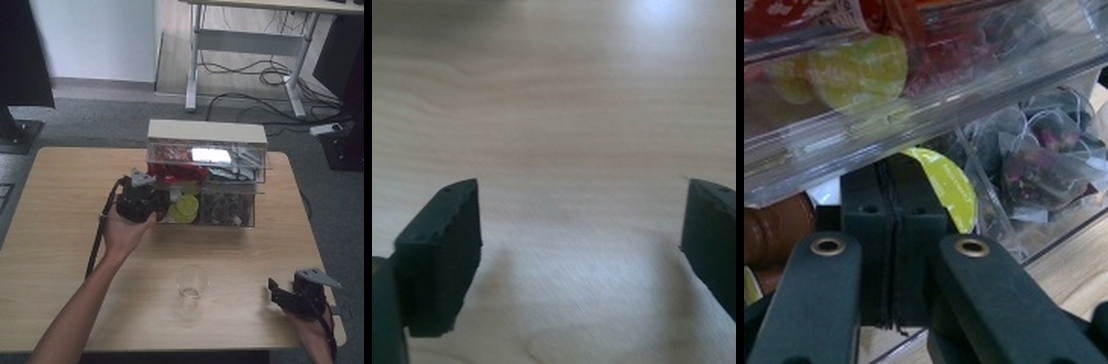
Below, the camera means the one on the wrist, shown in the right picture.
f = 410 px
Prompt: Distance of pixel column 995, row 274 from camera < 10 centimetres? Reply YES or NO.
Response: YES.

Prompt: is pixel column 880, row 12 closer than 10 centimetres to the camera
Reply YES or NO.
Response: YES.

Prompt: Estimate how far from the lens pixel column 1016, row 249 is. (Unit: cm)
Response: It's roughly 21.4 centimetres from the lens.

Prompt: checking depth order, pixel column 1044, row 206 or pixel column 916, row 283 nearer the camera?
Response: pixel column 916, row 283

Prompt: Pixel column 893, row 21 vs pixel column 1091, row 251, which is nearer the lens?
Response: Pixel column 893, row 21 is nearer the lens.

Prompt: Compute the norm of the vector from pixel column 916, row 283 to pixel column 995, row 274. (Unit: cm)
Response: About 2.2 centimetres, straight-line.

